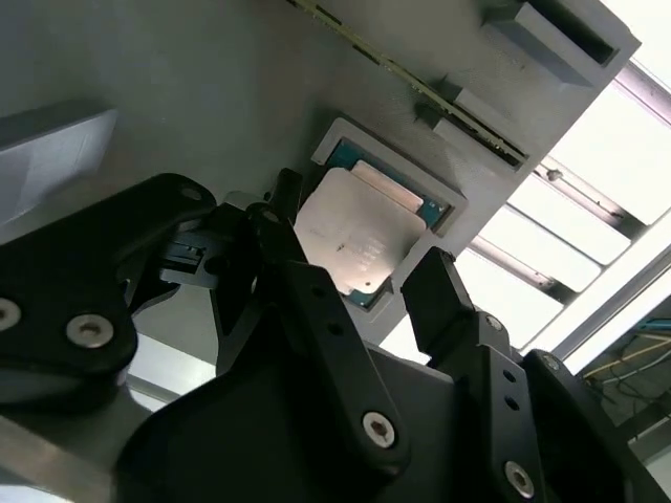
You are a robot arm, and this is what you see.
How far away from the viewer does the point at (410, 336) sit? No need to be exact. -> 0.20m
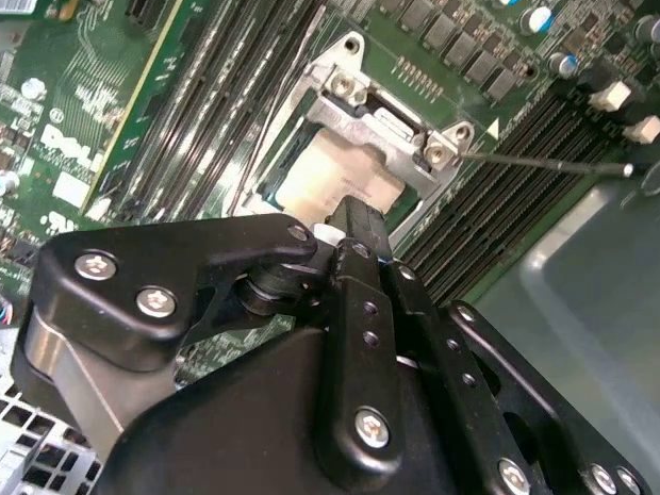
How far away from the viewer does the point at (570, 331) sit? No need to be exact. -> 0.16m
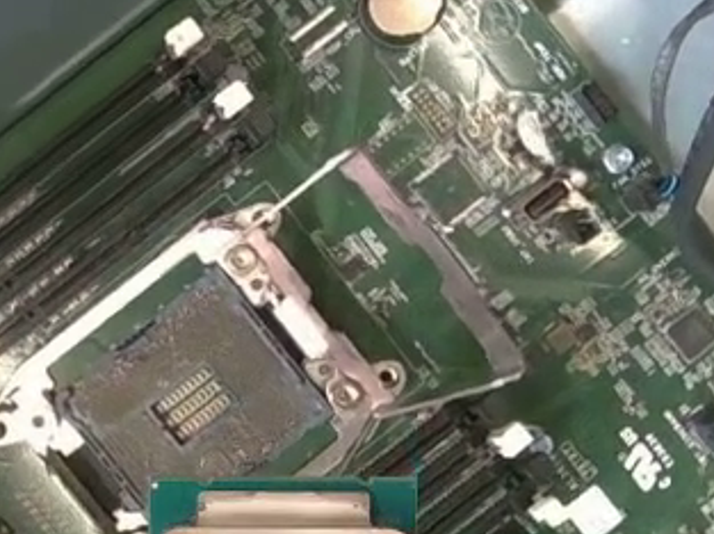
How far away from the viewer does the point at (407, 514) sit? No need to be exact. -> 0.15m
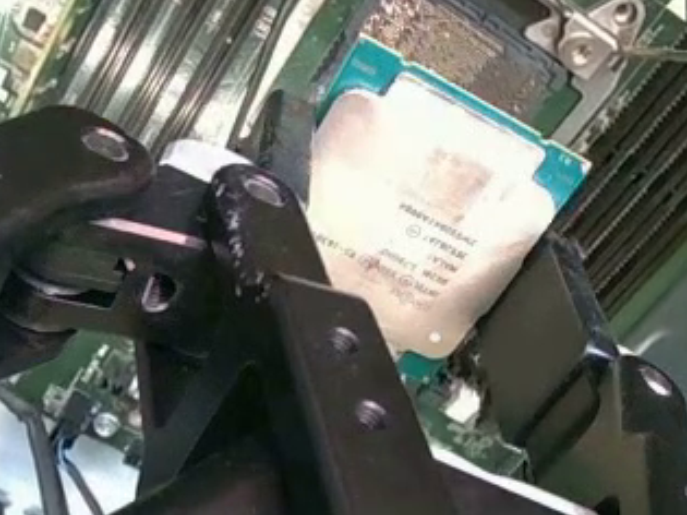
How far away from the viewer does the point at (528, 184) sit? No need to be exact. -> 0.14m
